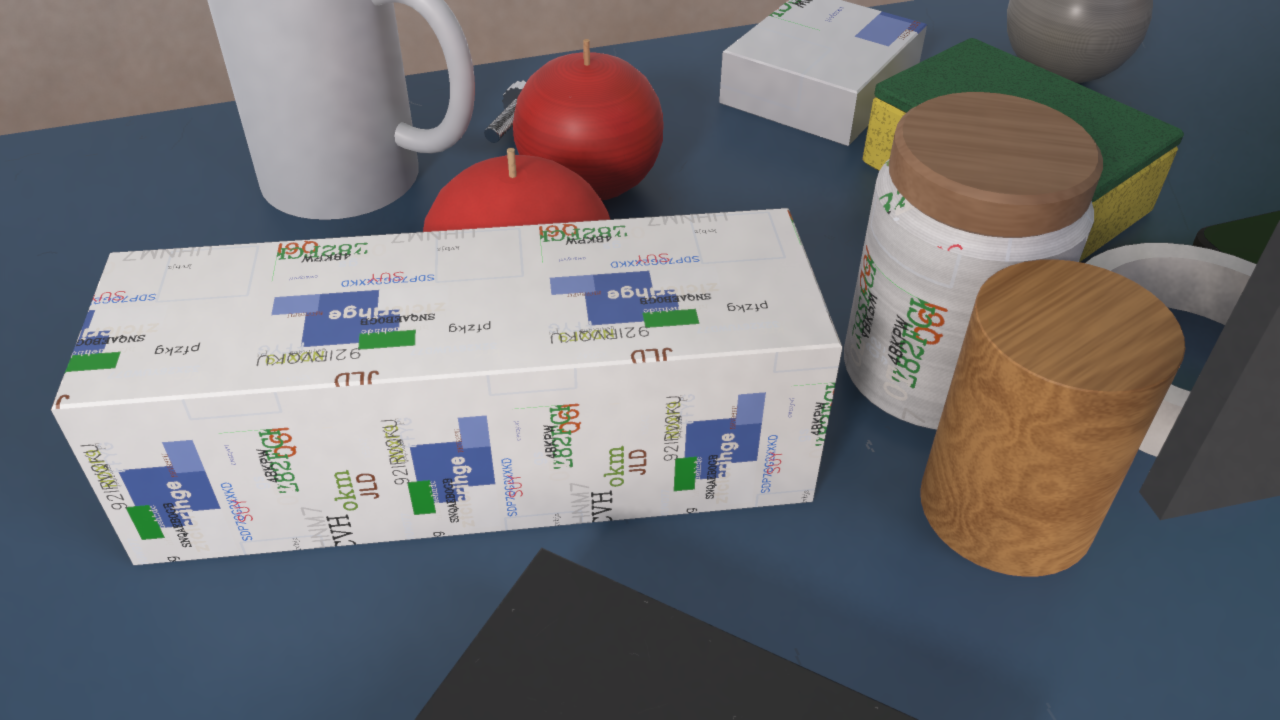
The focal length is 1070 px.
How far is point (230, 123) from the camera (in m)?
0.51
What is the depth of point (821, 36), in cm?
51.7
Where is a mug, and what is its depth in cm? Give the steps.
Location: (335, 99)
Edges: (238, 110), (472, 110)
Size in pixels = 472 - 238 = 234 px
True size ≈ 9.3 cm
Depth = focal length * true size / size in pixels = 1070 * 9.3 / 234 = 42.5 cm
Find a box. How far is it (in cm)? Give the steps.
Location: (449, 382)
Edges: (54, 415), (840, 343)
Size in pixels = sqrt((840 - 54)^2 + (415 - 343)^2) = 789 px
True size ≈ 21.0 cm
Depth = focal length * true size / size in pixels = 1070 * 21.0 / 789 = 28.5 cm
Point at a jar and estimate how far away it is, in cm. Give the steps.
Location: (957, 232)
Edges: (904, 420), (1022, 98)
Size in pixels = sqrt((1022 - 904)^2 + (420 - 98)^2) = 343 px
True size ≈ 11.0 cm
Depth = focal length * true size / size in pixels = 1070 * 11.0 / 343 = 34.3 cm
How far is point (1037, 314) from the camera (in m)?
0.29
